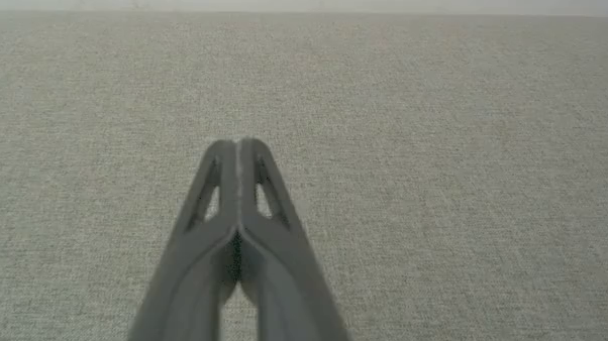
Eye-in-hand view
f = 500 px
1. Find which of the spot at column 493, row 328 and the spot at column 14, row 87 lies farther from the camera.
The spot at column 14, row 87.
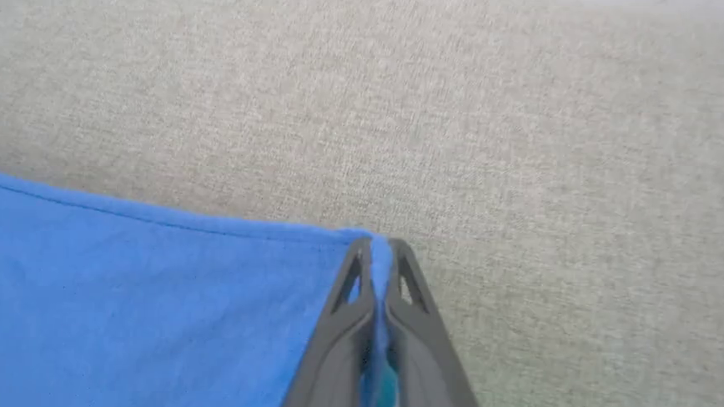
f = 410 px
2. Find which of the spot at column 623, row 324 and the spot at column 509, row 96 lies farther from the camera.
The spot at column 509, row 96.
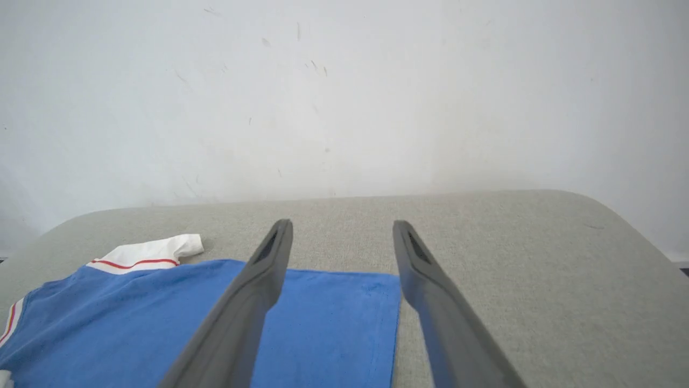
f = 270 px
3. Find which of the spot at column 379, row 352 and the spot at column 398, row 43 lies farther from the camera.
The spot at column 398, row 43.
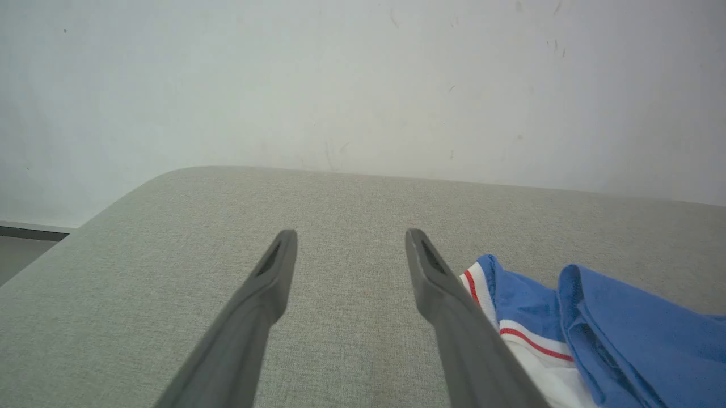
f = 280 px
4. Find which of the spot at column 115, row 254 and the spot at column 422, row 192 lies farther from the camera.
The spot at column 422, row 192.
